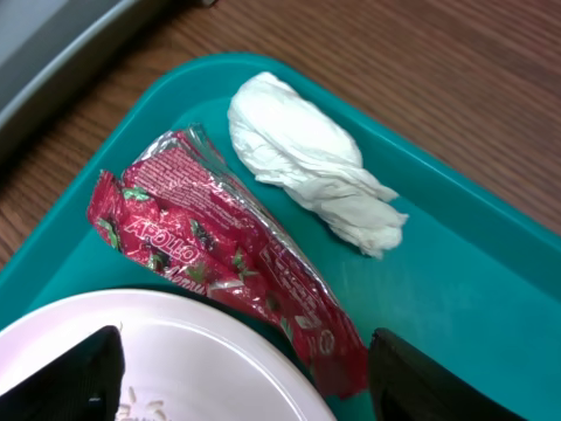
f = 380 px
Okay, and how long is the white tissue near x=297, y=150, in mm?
About 85 millimetres, I think.
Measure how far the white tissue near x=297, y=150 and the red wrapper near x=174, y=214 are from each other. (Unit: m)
0.059 metres
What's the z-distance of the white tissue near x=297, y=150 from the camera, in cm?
Looks like 14.6 centimetres.
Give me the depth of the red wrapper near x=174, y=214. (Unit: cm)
The red wrapper near x=174, y=214 sits about 16.3 centimetres away.
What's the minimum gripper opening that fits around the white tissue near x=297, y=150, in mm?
Just about 34 millimetres.
